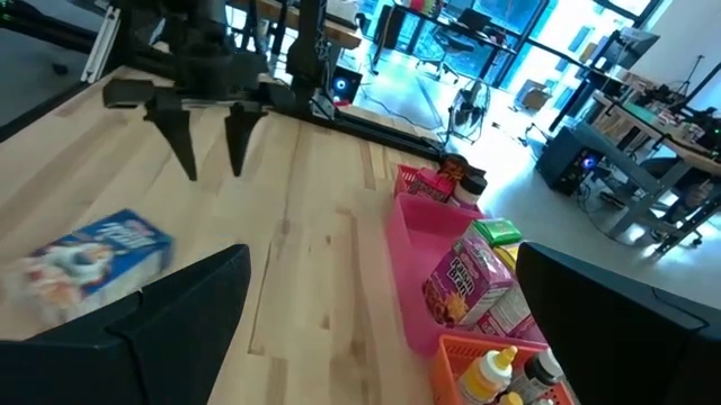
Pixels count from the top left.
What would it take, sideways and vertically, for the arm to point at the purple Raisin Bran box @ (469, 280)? You point straight at the purple Raisin Bran box @ (469, 280) after moving 0.121 m right and 0.187 m down.
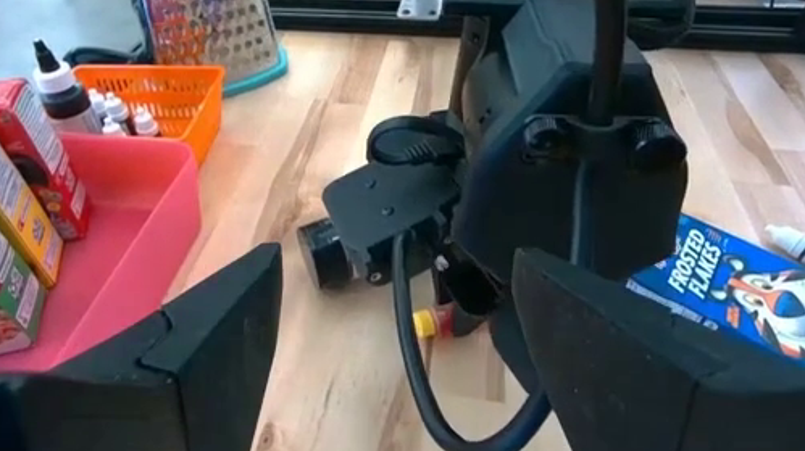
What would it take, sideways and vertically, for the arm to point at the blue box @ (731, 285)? You point straight at the blue box @ (731, 285) after moving 0.207 m right and 0.105 m down.
